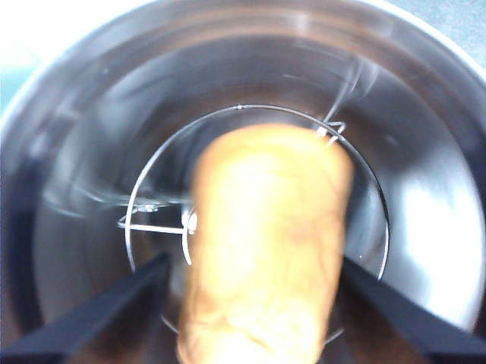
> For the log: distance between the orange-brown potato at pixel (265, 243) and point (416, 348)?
4cm.
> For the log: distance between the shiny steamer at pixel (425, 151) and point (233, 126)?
8cm.
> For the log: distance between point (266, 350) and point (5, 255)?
8cm.
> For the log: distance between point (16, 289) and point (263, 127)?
9cm.
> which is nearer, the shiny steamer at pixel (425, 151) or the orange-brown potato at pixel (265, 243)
The orange-brown potato.
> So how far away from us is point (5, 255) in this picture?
10cm.
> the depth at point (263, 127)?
10cm.
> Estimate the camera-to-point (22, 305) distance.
10cm.
